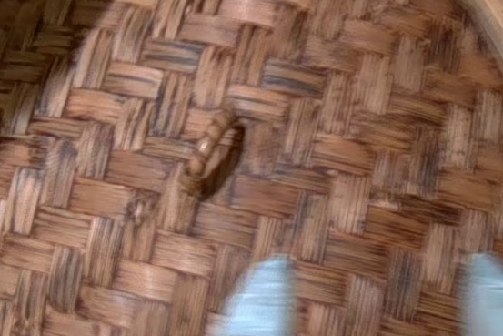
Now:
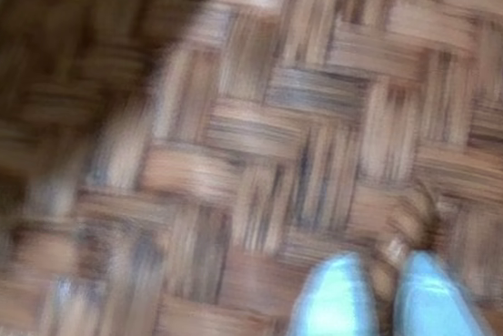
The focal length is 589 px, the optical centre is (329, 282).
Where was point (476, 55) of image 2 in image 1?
[272, 29]
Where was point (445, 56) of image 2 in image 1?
[252, 31]
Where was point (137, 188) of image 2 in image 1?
[63, 116]
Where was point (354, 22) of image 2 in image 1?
[198, 11]
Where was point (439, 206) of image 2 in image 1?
[239, 120]
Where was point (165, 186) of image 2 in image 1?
[79, 115]
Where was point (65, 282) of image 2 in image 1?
[22, 171]
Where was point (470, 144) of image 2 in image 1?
[261, 84]
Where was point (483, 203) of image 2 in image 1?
[267, 117]
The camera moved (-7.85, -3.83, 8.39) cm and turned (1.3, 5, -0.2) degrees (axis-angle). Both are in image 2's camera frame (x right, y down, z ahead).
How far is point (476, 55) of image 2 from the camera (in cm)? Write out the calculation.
In image 1: (272, 29)
Lens distortion: small
Corrected for the turn = (272, 29) rotated by (-1.3, -5, 0.2) degrees = (221, 41)
Shift in x = 221 − 476 = -255 px
Pixels from centre = 221 − 329 = -108 px
Depth = (focal length × move right − pixels from centre × move ahead) ÷ shift = (589 × (-7.85) − (-108) × 8.39) ÷ (-255) = (-4623.65 − (-906.12)) ÷ (-255) = -3717.53 ÷ (-255) = 14.6 cm
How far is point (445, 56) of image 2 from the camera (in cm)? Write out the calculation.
In image 1: (252, 31)
Lens distortion: small
Corrected for the turn = (252, 31) rotated by (-1.3, -5, 0.2) degrees = (201, 43)
Shift in x = 201 − 445 = -244 px
Pixels from centre = 201 − 329 = -128 px
Depth = (focal length × move right − pixels from centre × move ahead) ÷ shift = (589 × (-7.85) − (-128) × 8.39) ÷ (-244) = (-4623.65 − (-1073.92)) ÷ (-244) = -3549.73 ÷ (-244) = 14.5 cm
